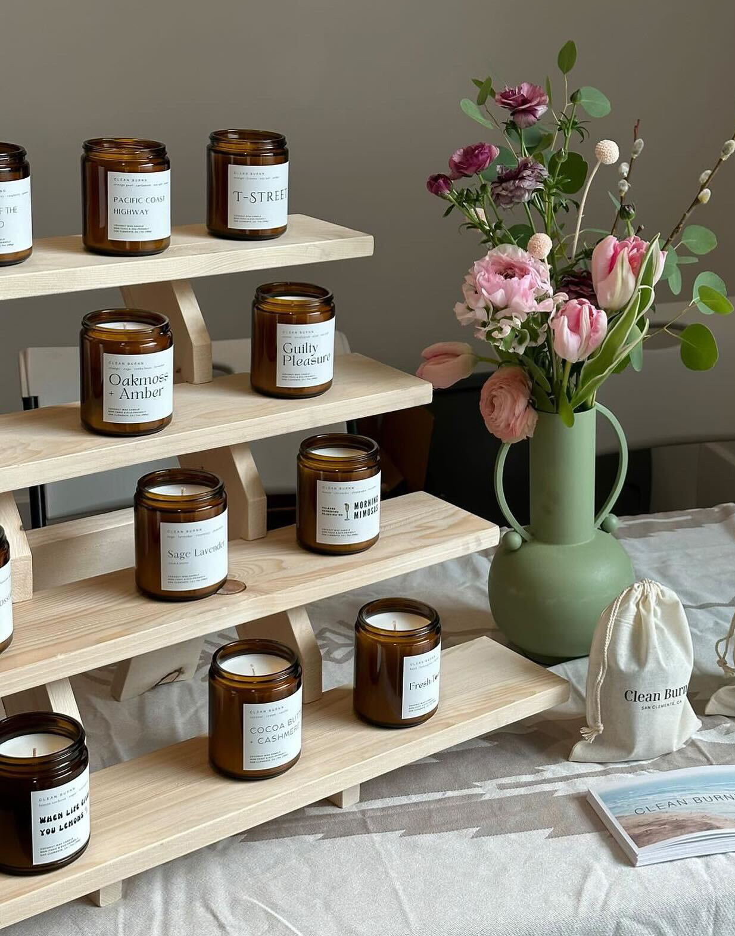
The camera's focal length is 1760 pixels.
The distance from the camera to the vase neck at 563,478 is 151 cm.
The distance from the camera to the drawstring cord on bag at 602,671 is 139 cm.
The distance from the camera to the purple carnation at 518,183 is 139 cm.
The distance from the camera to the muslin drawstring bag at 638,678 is 139 cm.
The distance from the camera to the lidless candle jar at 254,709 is 127 cm.
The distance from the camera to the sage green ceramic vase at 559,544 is 153 cm.
